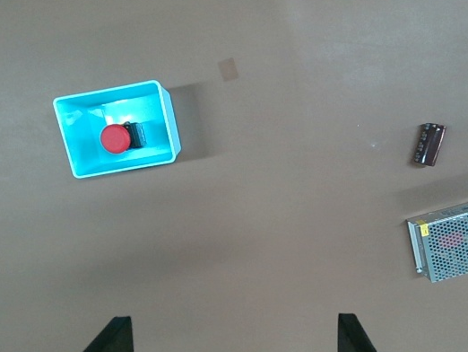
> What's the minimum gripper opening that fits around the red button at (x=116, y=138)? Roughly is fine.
Somewhere near 4 cm.
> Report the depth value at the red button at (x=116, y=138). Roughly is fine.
About 45 cm from the camera.
